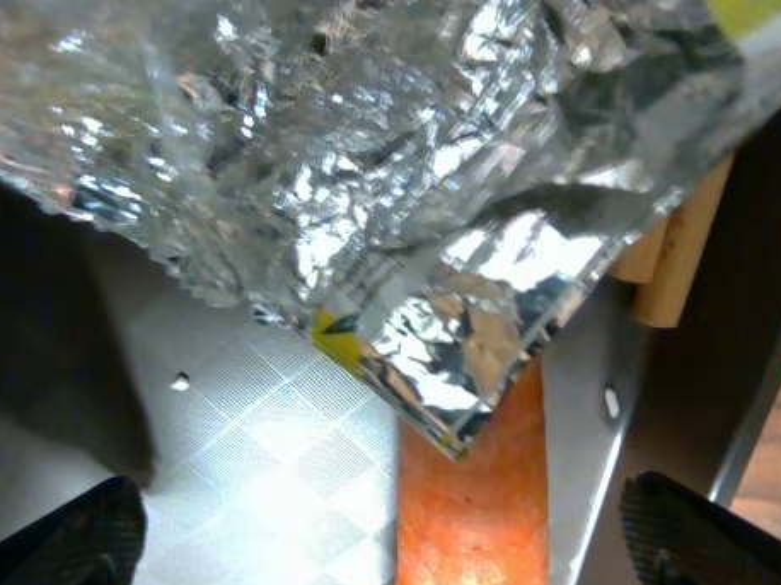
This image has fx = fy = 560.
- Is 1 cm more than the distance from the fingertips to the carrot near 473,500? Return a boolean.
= false
